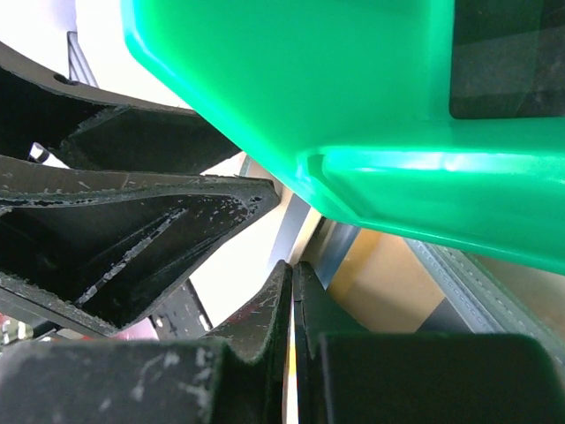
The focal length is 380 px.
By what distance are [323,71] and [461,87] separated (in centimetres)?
4.0

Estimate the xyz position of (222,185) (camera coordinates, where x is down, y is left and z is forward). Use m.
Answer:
(-0.010, 0.021, 0.138)

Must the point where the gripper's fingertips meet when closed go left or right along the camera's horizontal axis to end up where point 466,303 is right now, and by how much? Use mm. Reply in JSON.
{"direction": "right", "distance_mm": 47}

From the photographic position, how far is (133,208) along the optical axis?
0.132 meters

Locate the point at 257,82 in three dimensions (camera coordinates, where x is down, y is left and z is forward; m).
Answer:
(-0.025, 0.005, 0.075)

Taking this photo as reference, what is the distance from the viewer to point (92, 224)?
0.131 metres

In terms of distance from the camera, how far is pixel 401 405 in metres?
0.030

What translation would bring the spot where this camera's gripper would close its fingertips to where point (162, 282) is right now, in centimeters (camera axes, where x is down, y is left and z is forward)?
(0.6, 5.2, 0.2)

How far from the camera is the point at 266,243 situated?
0.614ft

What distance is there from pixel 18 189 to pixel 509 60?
5.08 inches

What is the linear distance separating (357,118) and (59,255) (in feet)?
0.363

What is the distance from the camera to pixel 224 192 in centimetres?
14.0

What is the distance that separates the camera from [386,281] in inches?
4.84

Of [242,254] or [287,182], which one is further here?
[242,254]

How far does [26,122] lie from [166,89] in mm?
135

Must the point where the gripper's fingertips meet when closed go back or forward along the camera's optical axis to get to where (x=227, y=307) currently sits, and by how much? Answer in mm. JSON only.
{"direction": "forward", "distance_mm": 102}

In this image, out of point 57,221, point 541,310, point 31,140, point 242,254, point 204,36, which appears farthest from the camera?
point 242,254

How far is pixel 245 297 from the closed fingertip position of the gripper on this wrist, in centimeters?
8.4

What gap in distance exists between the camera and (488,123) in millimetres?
81

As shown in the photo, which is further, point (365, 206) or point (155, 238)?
point (155, 238)

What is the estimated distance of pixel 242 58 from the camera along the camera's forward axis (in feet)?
0.238

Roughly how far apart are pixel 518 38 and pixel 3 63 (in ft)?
0.548

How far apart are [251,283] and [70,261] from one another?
98 millimetres

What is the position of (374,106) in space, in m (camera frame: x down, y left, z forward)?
(-0.026, -0.023, 0.092)

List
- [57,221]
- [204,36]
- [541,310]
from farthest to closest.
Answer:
[57,221] → [541,310] → [204,36]

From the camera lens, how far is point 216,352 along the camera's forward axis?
0.034 metres

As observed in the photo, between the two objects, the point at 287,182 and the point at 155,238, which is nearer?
the point at 287,182
